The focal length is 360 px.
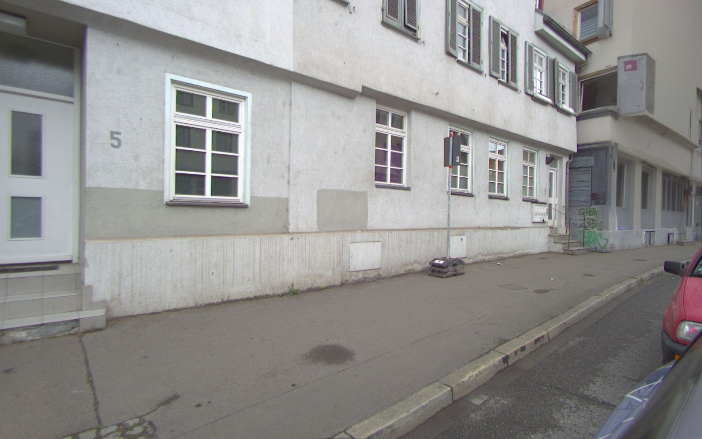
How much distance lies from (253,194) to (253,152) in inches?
24.7

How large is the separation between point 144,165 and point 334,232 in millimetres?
3123

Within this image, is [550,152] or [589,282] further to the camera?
[550,152]

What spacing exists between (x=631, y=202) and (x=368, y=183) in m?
12.9

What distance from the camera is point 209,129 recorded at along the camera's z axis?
5.33m

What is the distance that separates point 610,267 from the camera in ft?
30.4

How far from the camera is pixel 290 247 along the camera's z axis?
19.3 ft

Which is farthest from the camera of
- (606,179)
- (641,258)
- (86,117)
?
(606,179)

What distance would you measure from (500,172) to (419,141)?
380cm

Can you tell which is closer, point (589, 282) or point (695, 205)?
point (589, 282)

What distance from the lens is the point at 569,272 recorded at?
8.37 metres

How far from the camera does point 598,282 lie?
23.9 feet

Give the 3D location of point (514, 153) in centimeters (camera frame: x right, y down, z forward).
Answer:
(514, -183, 1107)

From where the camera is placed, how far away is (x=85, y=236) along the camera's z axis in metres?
4.37

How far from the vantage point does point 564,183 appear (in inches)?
532

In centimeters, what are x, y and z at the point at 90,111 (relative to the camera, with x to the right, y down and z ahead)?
(-306, -120, 434)

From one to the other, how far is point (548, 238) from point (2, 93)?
14.0 metres

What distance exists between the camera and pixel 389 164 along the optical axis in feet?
25.4

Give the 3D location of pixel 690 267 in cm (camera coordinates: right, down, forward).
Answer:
(347, 50, 366)

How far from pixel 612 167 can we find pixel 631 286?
7.57 m

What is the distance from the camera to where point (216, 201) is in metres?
5.34

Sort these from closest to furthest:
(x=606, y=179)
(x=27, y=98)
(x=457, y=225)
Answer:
(x=27, y=98)
(x=457, y=225)
(x=606, y=179)
